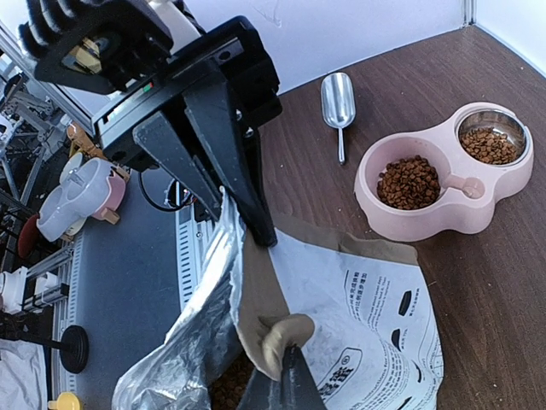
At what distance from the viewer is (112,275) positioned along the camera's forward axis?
1.777ft

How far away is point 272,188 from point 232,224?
38.3cm

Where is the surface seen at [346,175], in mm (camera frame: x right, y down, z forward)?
(112, -44, 455)

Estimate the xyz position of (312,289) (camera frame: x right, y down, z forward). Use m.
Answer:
(0.017, 0.041, 0.133)

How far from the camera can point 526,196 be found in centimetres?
31.7

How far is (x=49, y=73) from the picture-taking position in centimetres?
6.1

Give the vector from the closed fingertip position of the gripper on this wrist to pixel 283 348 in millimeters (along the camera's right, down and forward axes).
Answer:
(0, -11, -12)

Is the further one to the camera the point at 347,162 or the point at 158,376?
the point at 347,162

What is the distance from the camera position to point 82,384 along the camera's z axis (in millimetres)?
429

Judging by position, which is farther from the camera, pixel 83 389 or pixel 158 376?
pixel 83 389

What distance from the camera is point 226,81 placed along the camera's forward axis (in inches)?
4.67

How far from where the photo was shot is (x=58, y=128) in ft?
3.37

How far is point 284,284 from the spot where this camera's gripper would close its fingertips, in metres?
0.04

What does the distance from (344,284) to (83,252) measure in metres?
0.71

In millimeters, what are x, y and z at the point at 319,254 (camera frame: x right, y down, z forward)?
(23, 28, 157)

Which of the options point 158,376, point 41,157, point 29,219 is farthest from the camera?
point 41,157

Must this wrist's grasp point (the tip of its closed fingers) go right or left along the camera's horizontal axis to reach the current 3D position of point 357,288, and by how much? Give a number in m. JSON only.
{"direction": "right", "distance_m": 0.046}

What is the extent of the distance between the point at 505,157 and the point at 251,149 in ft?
1.27

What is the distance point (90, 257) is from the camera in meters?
0.60

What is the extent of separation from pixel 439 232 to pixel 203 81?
0.36 m

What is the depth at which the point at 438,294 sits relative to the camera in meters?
0.32

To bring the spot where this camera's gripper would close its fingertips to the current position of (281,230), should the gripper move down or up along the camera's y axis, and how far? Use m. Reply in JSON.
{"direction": "up", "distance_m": 0.041}

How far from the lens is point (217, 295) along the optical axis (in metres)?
0.11

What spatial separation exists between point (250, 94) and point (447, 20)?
0.74m

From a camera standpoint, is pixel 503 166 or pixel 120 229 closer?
pixel 503 166

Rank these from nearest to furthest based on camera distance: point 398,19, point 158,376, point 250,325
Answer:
point 250,325 < point 158,376 < point 398,19

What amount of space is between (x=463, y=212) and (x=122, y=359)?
60.2 centimetres
